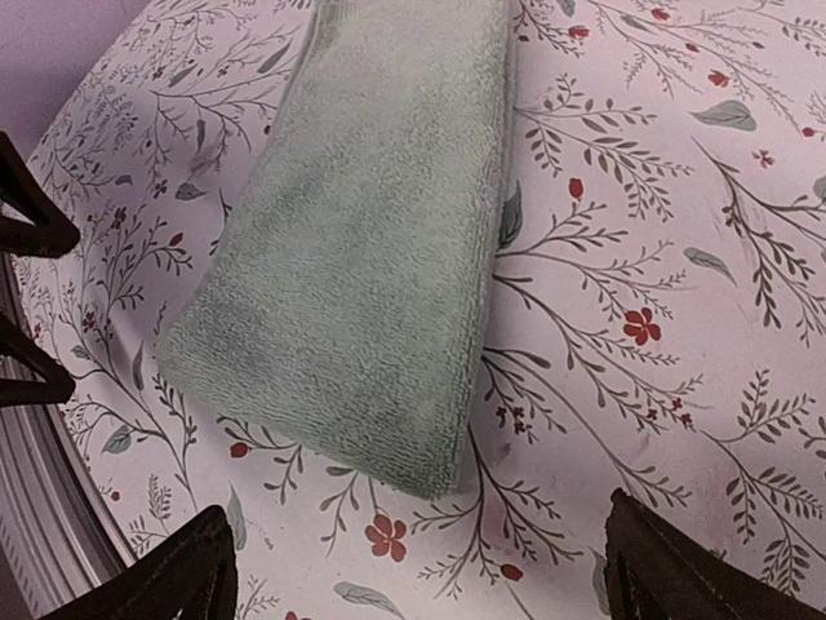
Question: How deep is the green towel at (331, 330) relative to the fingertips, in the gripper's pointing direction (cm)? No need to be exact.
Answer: Measured along the approach axis, the fingertips are short of the green towel at (331, 330) by 9 cm.

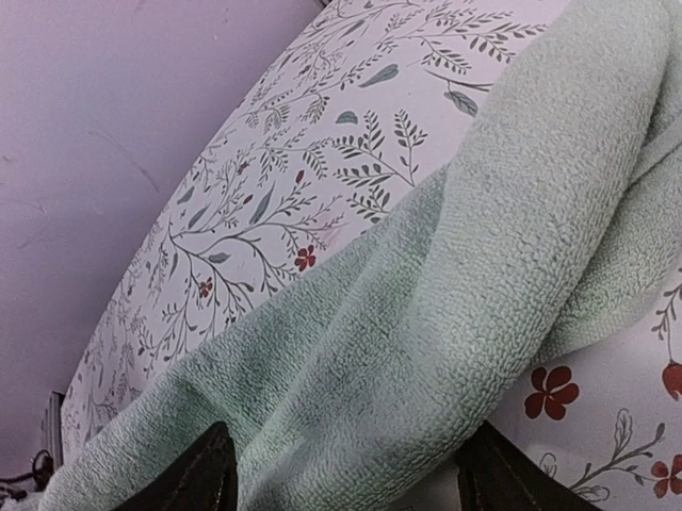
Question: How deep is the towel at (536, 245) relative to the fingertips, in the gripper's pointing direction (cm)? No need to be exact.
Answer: Measured along the approach axis, the fingertips are short of the towel at (536, 245) by 1 cm.

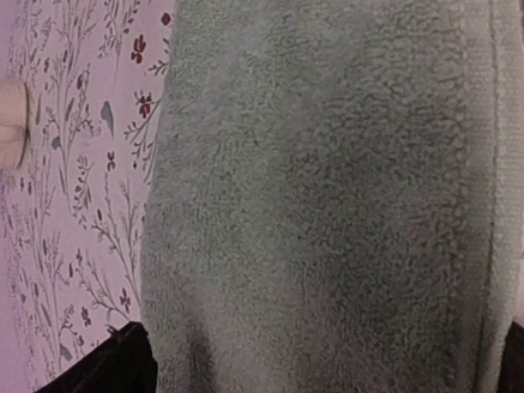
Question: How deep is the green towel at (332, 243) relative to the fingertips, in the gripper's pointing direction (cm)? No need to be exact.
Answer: Measured along the approach axis, the fingertips are short of the green towel at (332, 243) by 3 cm.

